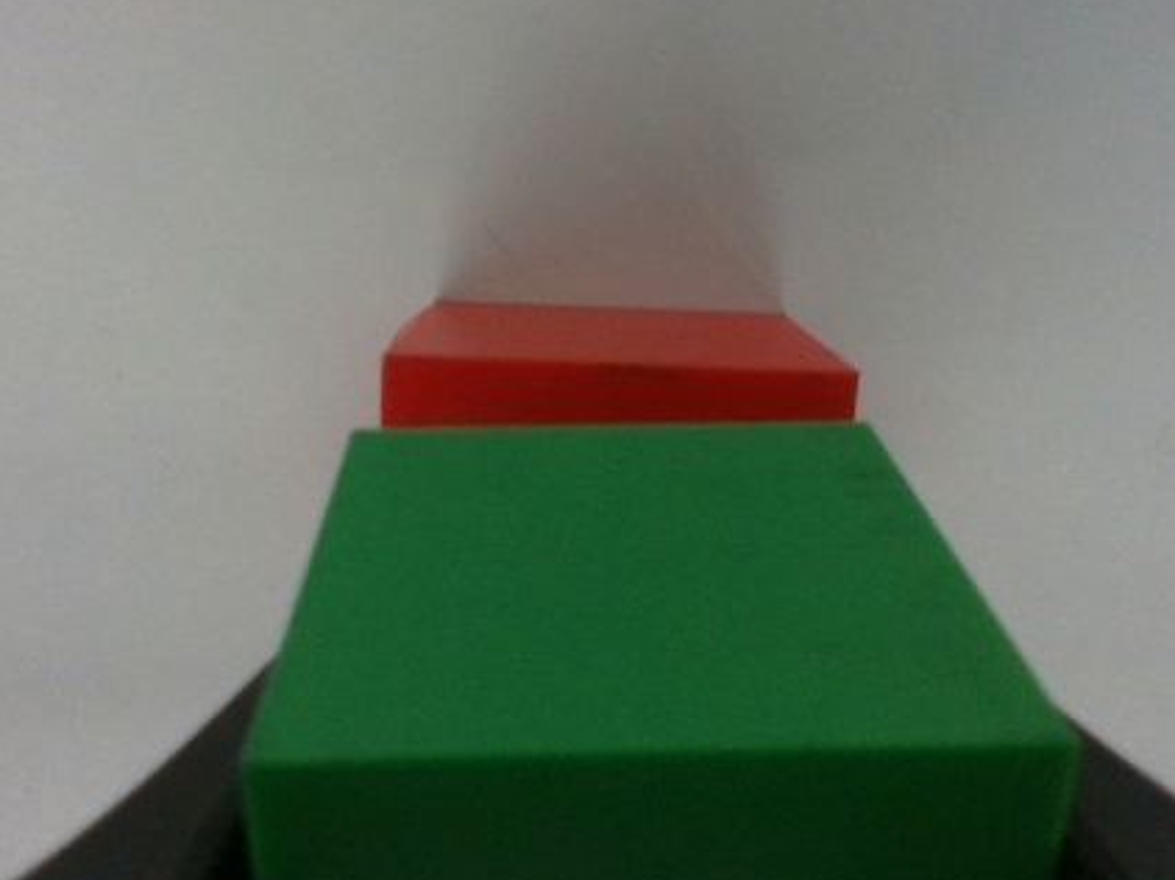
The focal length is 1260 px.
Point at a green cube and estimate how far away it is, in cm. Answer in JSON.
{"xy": [661, 717], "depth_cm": 7.9}
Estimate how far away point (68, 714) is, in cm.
18.5
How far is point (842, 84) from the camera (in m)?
0.17
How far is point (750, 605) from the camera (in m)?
0.09
